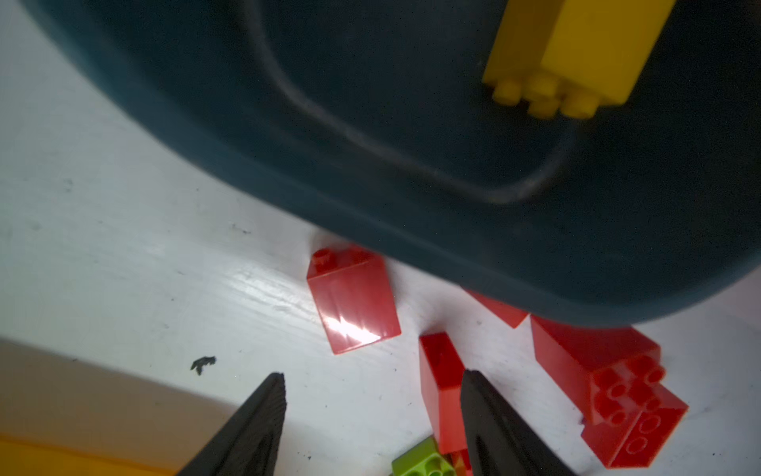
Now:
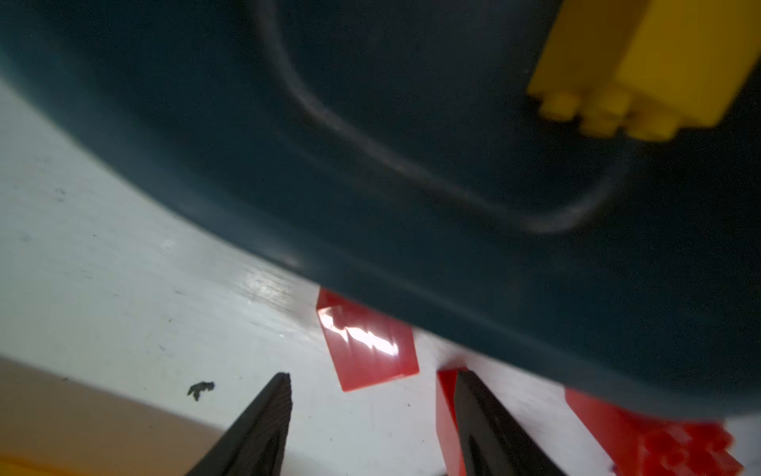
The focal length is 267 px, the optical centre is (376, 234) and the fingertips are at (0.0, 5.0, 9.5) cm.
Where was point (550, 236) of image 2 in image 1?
[508, 205]
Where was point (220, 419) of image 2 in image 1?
[222, 392]
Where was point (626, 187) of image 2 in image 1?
[570, 161]
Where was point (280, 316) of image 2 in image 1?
[274, 291]
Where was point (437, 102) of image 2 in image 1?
[406, 91]
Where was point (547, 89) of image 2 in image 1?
[496, 77]
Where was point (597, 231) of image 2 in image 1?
[547, 200]
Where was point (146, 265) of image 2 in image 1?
[150, 249]
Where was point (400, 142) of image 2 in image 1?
[375, 128]
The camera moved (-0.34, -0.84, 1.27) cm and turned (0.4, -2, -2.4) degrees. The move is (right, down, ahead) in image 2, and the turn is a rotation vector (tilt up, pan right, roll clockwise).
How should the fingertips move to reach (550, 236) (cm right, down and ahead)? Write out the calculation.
In image 1: (508, 205)
Lens distortion: small
Corrected for the turn = (508, 205) rotated by (-0.4, 2, 2.4) degrees = (521, 212)
Disparity in x = 521 - 550 = -29 px
Pixels from centre = 521 - 376 = 145 px
Depth = (focal length * move right - pixels from centre * move ahead) / disparity = (267 * (-0.34) - 145 * 1.27) / (-29) = (-90.78 - 184.15) / (-29) = -274.93 / (-29) = 9.5 cm
Right of the camera = (x - centre x) * depth / focal length = (550 - 376) * 9.5 / 267 = 6.2 cm
Down from the camera = (y - centre y) * depth / focal length = (236 - 234) * 9.5 / 267 = 0.1 cm
From the fingertips = (right, down, depth) - fingertips = (6.2, 0.1, 9.5) - (0.0, 5.0, 9.5) = (6.2, -4.9, 0.0) cm
Would closing now pinch that exact spot? no
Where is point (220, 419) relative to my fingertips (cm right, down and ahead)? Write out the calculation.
In image 1: (222, 392)
Lens distortion: small
Corrected for the turn = (222, 392) rotated by (-0.4, 2, 2.4) degrees = (227, 385)
Disparity in y = 385 - 419 = -34 px
Pixels from centre = 385 - 234 = 151 px
Depth = (focal length * move down - pixels from centre * move ahead) / disparity = (267 * (-0.84) - 151 * 1.27) / (-34) = (-224.28 - 191.77) / (-34) = -416.05 / (-34) = 12.2 cm
Right of the camera ~ -7.1 cm
Down from the camera ~ 7.9 cm
From the fingertips = (right, down, depth) - fingertips = (-7.1, 7.9, 12.2) - (0.0, 5.0, 9.5) = (-7.1, 2.9, 2.7) cm
Would closing now pinch that exact spot? no
